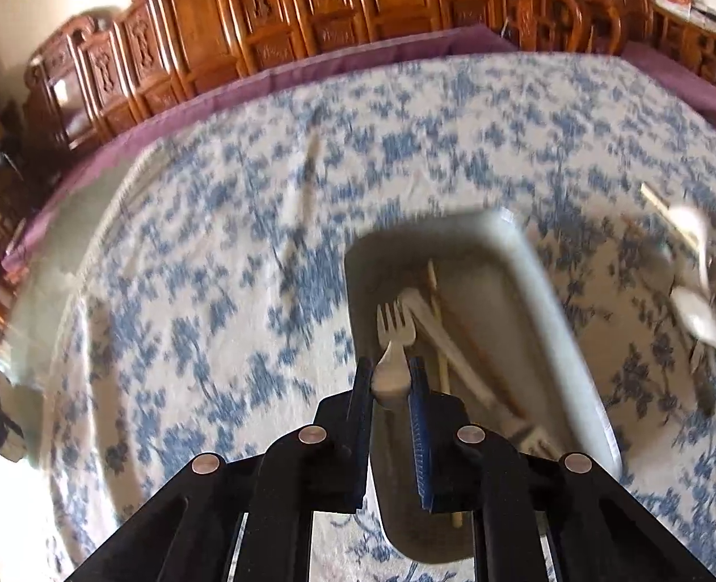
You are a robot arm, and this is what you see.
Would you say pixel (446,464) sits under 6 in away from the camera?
yes
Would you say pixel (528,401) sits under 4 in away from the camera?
no
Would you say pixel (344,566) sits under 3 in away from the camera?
no
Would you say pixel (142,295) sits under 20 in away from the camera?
yes
